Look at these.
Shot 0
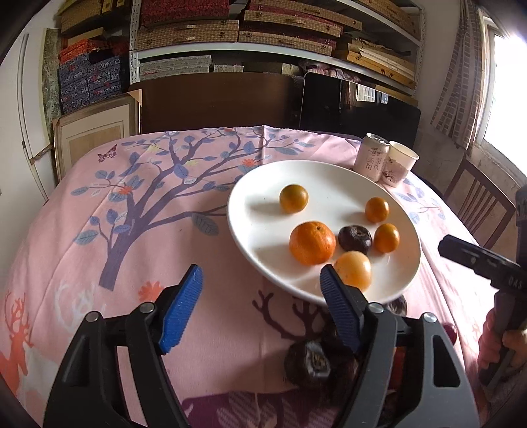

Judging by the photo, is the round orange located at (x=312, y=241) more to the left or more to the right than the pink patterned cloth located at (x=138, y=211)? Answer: Right
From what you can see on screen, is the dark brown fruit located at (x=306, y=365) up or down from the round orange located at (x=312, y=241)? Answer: Down
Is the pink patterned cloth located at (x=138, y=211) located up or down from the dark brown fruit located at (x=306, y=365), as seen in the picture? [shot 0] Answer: Up
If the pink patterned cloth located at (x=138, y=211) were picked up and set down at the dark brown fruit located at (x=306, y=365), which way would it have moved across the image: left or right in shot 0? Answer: Right
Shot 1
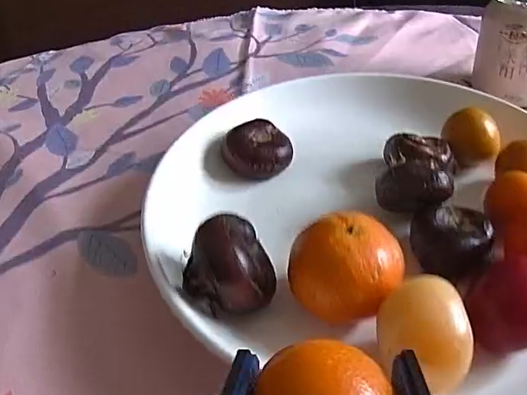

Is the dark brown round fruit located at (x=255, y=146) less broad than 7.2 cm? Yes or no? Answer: Yes
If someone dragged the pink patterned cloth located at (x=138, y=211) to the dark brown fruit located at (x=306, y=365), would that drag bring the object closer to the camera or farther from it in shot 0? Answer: Closer
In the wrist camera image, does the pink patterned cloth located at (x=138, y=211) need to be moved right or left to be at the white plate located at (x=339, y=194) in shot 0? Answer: Right
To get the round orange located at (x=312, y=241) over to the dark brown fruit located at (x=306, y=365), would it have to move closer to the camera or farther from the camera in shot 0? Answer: Closer
